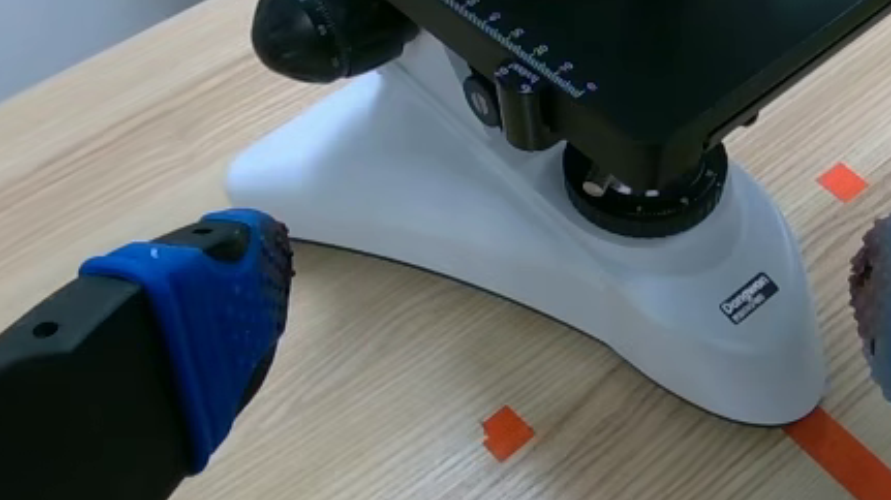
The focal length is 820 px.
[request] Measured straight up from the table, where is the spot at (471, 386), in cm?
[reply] about 0.0 centimeters
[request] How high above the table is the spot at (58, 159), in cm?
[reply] about 0.0 centimeters
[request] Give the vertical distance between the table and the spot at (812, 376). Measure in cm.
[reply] about 2.6 centimeters
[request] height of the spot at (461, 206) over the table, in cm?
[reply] about 5.6 centimeters
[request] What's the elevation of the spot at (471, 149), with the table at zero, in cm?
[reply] about 6.7 centimeters
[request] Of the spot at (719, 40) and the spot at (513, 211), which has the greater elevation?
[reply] the spot at (719, 40)
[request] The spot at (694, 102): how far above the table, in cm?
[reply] about 18.5 centimeters
